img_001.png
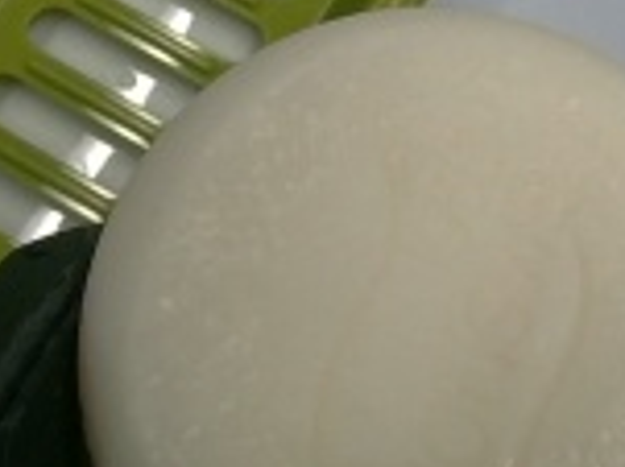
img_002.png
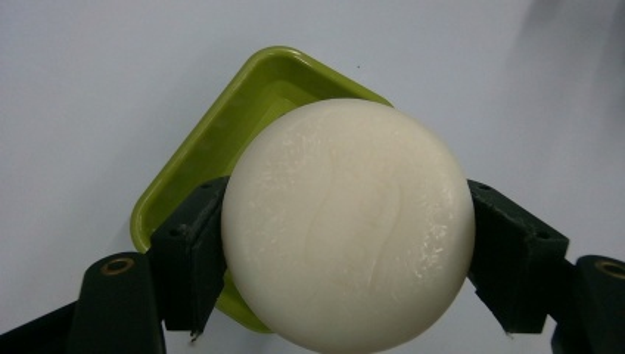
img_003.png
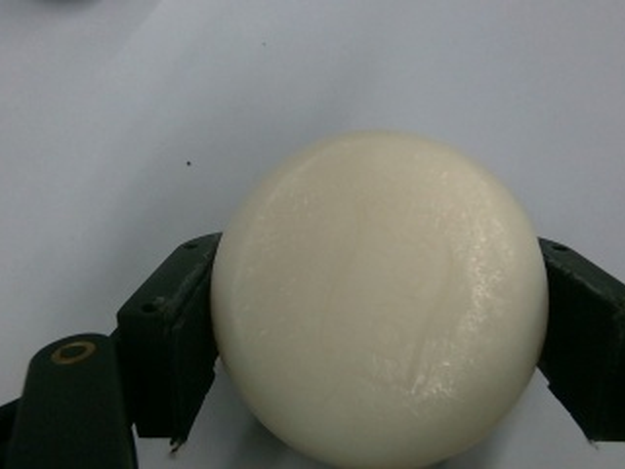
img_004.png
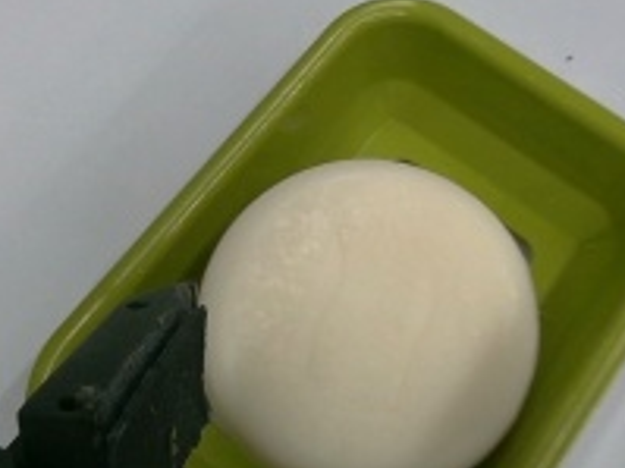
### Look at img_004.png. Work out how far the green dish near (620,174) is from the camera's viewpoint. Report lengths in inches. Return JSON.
{"estimate_in": 6.0}

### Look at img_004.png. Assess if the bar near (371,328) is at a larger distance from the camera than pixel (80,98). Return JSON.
{"estimate": false}

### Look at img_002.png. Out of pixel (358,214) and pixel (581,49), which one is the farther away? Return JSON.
{"estimate": "pixel (581,49)"}

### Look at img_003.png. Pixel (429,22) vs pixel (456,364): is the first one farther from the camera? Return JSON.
{"estimate": true}

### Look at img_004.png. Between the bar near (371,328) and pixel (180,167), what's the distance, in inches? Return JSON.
{"estimate_in": 3.7}

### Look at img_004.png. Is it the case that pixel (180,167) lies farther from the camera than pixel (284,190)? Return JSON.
{"estimate": true}

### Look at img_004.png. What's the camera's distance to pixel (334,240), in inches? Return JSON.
{"estimate_in": 4.9}

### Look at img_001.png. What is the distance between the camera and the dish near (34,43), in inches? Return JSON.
{"estimate_in": 7.2}

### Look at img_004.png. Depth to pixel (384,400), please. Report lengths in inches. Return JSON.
{"estimate_in": 4.5}

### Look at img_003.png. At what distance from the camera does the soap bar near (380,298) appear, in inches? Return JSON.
{"estimate_in": 2.8}

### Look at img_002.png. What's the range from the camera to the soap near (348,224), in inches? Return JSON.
{"estimate_in": 2.9}

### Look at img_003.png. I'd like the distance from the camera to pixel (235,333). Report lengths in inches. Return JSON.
{"estimate_in": 2.9}

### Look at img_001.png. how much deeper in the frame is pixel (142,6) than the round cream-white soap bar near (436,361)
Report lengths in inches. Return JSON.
{"estimate_in": 4.4}

